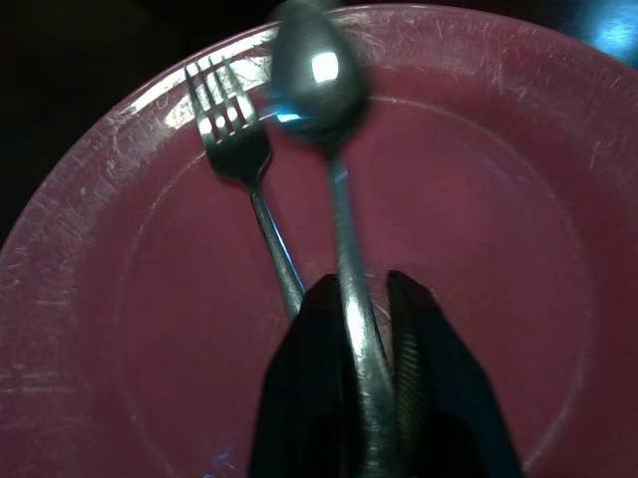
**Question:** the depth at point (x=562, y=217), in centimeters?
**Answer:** The camera is 11.6 centimeters from point (x=562, y=217).

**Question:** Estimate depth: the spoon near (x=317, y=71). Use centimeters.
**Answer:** Roughly 13.3 centimeters.

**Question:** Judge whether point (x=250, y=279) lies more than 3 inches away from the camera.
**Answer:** yes

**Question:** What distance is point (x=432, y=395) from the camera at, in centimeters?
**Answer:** Approximately 6.8 centimeters.

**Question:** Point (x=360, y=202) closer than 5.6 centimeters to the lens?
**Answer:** no

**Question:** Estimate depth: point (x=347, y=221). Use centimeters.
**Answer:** Roughly 11.8 centimeters.

